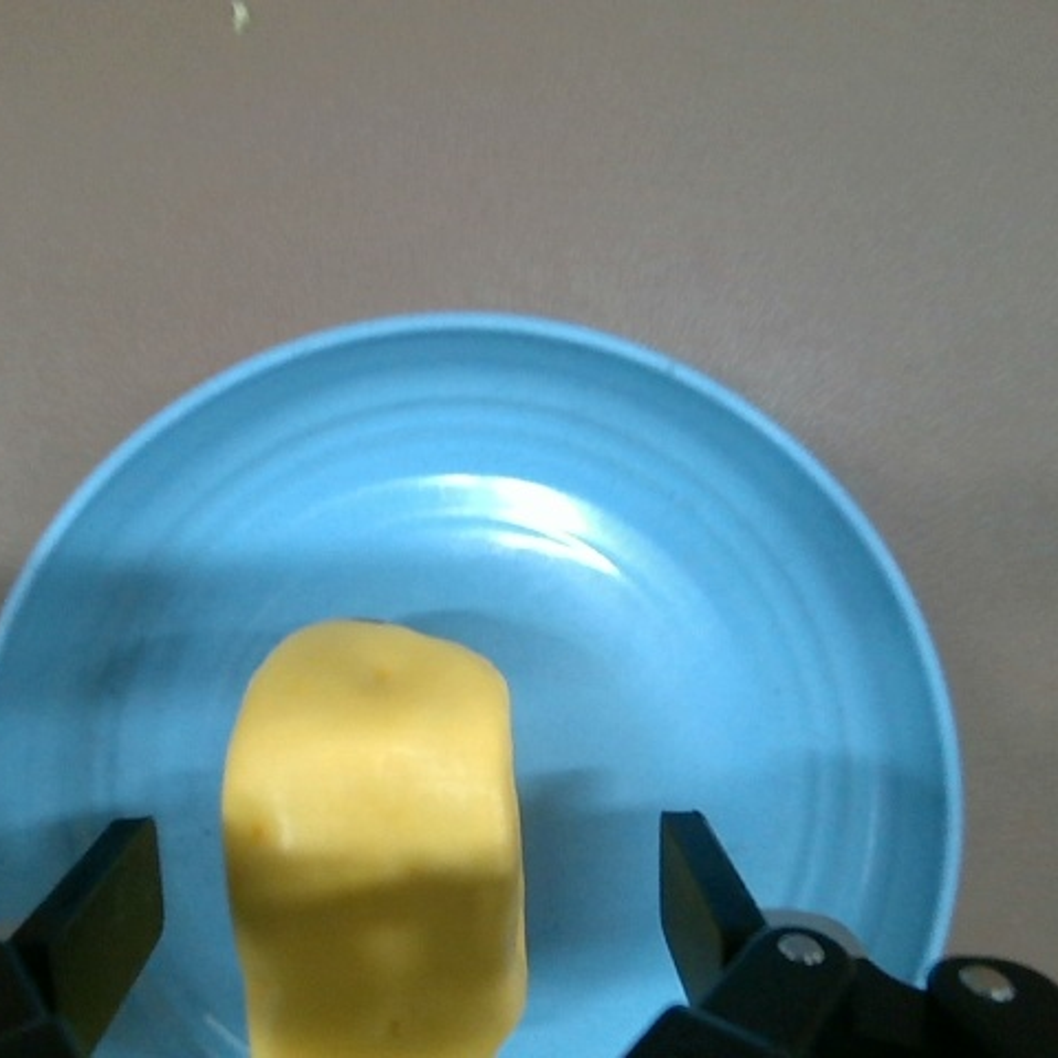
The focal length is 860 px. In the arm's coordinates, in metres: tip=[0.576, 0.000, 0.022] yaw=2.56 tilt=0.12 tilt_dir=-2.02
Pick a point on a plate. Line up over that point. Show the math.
Plate: pixel (538, 494)
Where the gripper would land: (411, 842)
Gap right in the image ≈ 0.028 m
Gap up in the image ≈ 0.067 m
Image right, in the arm's axes = (cos(yaw), sin(yaw)) = (cos(2.56), sin(2.56)) = (-0.836, 0.549)
Image up, in the arm's axes = (-sin(yaw), cos(yaw)) = (-0.549, -0.836)
Move = gap right × image right + gap up × image up = 0.028 × (-0.836, 0.549) + 0.067 × (-0.549, -0.836) = (-0.060, -0.041) m
Target = tip + move = (0.576, 0.000) + (-0.060, -0.041) = (0.516, -0.041) m
Distance to move = √((-0.060)² + (-0.041)²) = 0.073 m
Already lined up (within 0.02 m)? 0.073 ≥ 0.02, so no
